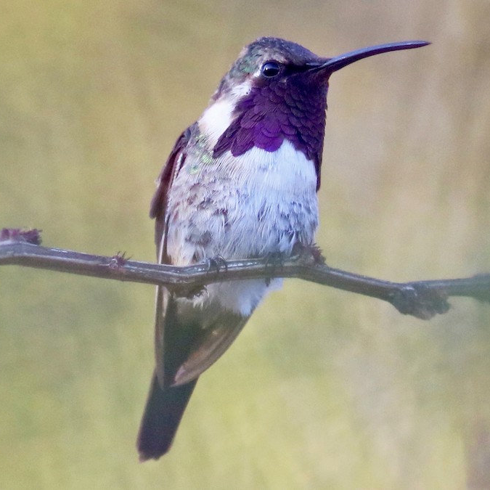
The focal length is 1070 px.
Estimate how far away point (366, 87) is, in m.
0.198
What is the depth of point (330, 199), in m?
0.196
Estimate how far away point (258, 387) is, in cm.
17.1
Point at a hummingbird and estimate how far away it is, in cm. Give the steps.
Location: (235, 208)
Endpoints: (139, 455), (299, 46)
Apparent span = sqrt((299 - 139)^2 + (455 - 46)^2) = 439 px
Physical span: about 7.5 cm
Depth = focal length * physical span / apparent span = 1070 * 7.5 / 439 = 18.3 cm
